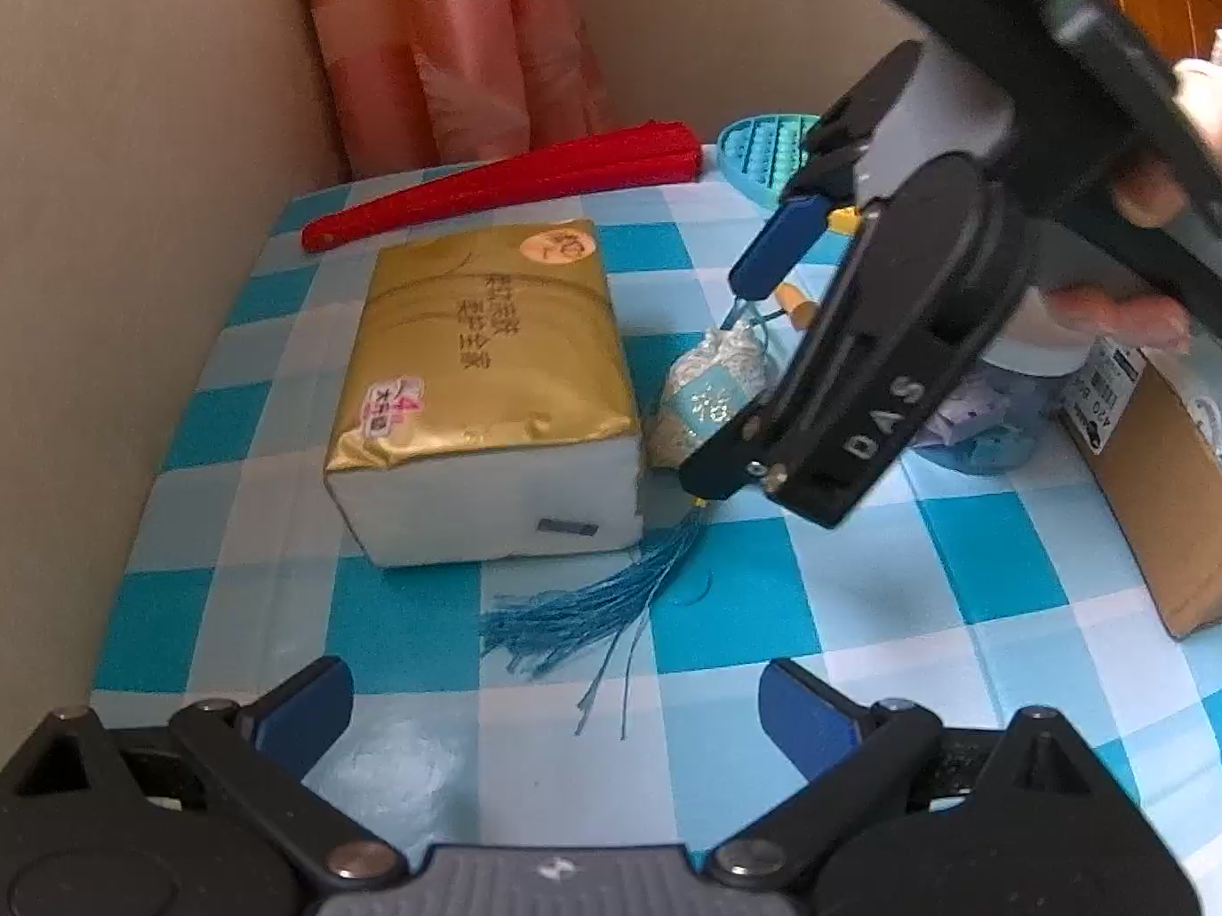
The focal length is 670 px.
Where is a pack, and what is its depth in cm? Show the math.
Location: (483, 381)
Endpoints: (338, 404), (629, 383)
Span in the image = sqrt((629 - 338)**2 + (404 - 383)**2) = 292 px
Actual span ~ 9.2 cm
Depth = focal length * actual span / span in the image = 670 * 9.2 / 292 = 21.1 cm
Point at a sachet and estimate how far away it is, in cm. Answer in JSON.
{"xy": [710, 395], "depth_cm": 24.8}
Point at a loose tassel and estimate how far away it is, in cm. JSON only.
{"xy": [572, 612], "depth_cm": 21.9}
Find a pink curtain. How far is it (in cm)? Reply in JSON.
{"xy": [448, 44], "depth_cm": 43.0}
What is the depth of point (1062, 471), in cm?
23.5
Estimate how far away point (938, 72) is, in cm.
12.1
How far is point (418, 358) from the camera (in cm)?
21.2
